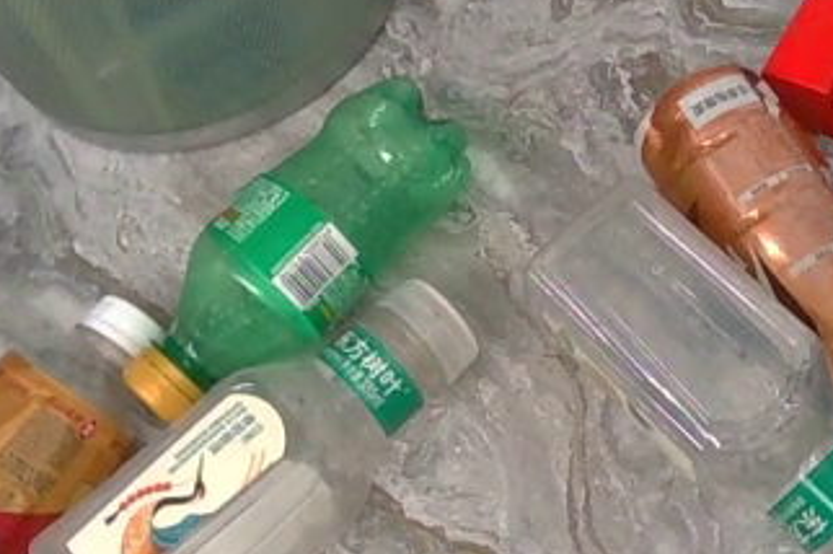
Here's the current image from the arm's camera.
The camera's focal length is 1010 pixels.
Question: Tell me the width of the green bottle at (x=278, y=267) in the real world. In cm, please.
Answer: About 6.0 cm.

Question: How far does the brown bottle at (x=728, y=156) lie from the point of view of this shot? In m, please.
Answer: About 0.363 m.

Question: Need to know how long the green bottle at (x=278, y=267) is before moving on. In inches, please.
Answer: About 6.0 in.

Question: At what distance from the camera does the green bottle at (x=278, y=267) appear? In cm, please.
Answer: About 37.2 cm.

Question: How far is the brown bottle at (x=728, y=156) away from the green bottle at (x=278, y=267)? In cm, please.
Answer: About 16.8 cm.

